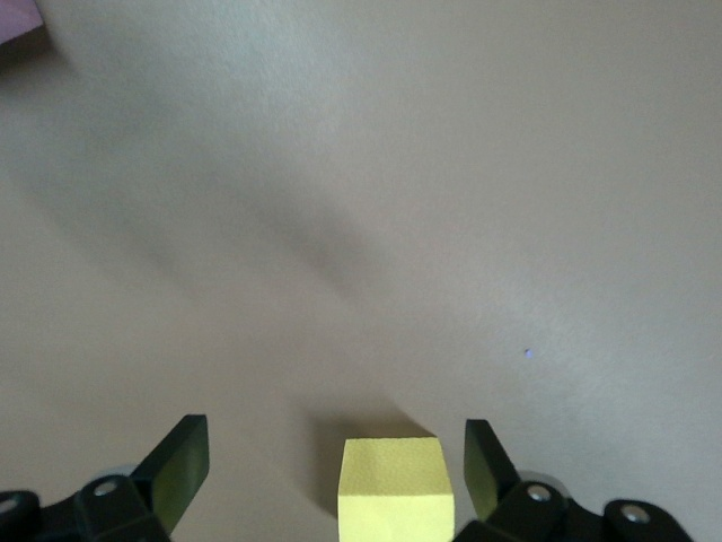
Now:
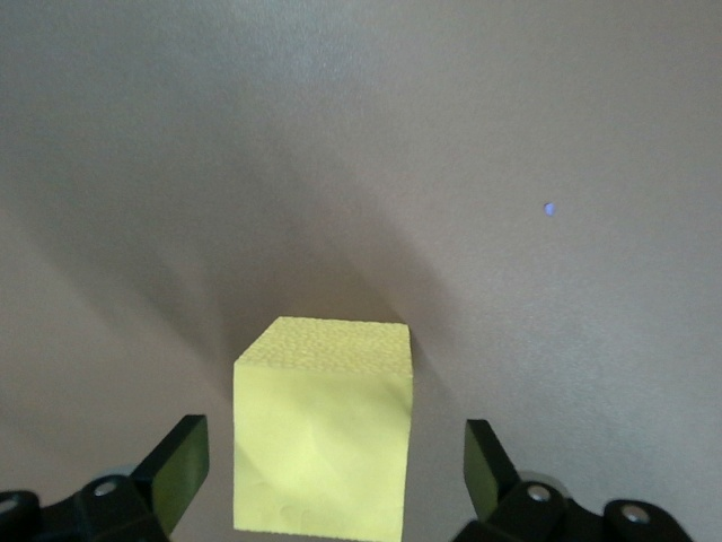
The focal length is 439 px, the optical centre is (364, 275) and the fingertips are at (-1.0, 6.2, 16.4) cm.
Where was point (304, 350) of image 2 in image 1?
[377, 476]
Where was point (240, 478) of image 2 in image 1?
out of view
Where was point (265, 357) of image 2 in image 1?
[355, 486]
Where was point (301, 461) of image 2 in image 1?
out of view
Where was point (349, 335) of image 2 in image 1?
[401, 455]
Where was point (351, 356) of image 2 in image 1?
[409, 478]
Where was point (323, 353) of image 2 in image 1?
[390, 478]
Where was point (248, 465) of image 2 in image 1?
out of view
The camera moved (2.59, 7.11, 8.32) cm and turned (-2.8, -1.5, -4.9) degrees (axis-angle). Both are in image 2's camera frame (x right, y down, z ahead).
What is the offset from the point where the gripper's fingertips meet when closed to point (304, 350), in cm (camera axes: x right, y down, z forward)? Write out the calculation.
Match in image 1: (377, 476)
Lens distortion: small
With the camera's turn undone = (377, 476) rotated by (2.8, 1.5, 4.9) degrees = (372, 452)
Disparity in y = 452 − 350 = 102 px
Pixels from centre = 452 − 275 = 177 px
Depth = (focal length × move down − pixels from centre × move ahead) ÷ disparity = (439 × 7.11 − 177 × 8.32) ÷ 102 = (3121.29 − 1472.64) ÷ 102 = 1648.65 ÷ 102 = 16.2 cm
Right of the camera = (x − centre x) × depth ÷ focal length = (304 − 364) × 16.2 ÷ 439 = -2.2 cm
Down from the camera = (y − centre y) × depth ÷ focal length = (350 − 275) × 16.2 ÷ 439 = 2.8 cm
Offset = (right, down, depth) − fingertips = (-2.2, 2.8, 16.2) − (-1.0, 6.2, 16.4) = (-1.2, -3.4, -0.2) cm
Would closing now pinch that exact spot? no
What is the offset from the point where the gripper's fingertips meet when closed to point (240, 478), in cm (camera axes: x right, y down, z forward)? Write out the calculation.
Match in image 1: out of view, so can't triangulate
Depth ≈ 14.9 cm
Right of the camera = (x − centre x) × depth ÷ focal length = (240 − 364) × 14.9 ÷ 439 = -4.2 cm
Down from the camera = (y − centre y) × depth ÷ focal length = (478 − 275) × 14.9 ÷ 439 = 6.9 cm
Offset = (right, down, depth) − fingertips = (-4.2, 6.9, 14.9) − (-1.0, 6.2, 16.4) = (-3.2, 0.7, -1.5) cm
Would closing now pinch that exact spot? maybe
